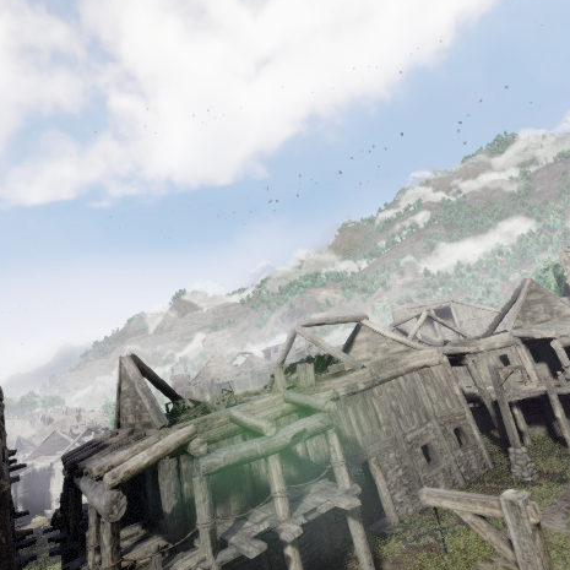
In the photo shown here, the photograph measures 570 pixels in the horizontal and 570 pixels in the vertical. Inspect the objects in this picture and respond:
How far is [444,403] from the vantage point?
62.8 ft

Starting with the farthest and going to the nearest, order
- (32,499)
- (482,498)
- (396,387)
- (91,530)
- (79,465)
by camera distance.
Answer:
(32,499), (396,387), (79,465), (91,530), (482,498)

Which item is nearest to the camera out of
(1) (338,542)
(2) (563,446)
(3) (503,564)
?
(3) (503,564)

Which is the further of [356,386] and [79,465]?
[356,386]

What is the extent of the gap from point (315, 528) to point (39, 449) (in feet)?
181

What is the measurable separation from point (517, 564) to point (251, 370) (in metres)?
55.6

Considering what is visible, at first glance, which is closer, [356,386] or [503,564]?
[503,564]

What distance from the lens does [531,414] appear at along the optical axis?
930 inches

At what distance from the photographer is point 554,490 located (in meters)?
15.3

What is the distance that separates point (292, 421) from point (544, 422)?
1682cm

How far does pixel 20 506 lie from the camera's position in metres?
49.5

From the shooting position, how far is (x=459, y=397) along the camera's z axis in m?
19.7

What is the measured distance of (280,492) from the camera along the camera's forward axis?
11207 mm

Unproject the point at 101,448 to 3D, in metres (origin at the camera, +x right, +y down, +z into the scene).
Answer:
(-7.19, 6.39, 15.01)

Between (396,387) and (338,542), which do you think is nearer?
(338,542)

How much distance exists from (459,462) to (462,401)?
2885 mm

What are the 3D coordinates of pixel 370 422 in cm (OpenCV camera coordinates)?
(351, 574, 1655)

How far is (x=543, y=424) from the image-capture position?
23.1 m

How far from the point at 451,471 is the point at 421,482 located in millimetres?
2106

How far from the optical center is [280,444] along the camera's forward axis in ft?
38.4

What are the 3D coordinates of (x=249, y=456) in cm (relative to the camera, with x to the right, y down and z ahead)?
(-103, 488, 1112)

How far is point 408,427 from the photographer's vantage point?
1748cm

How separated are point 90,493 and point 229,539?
4.01 metres
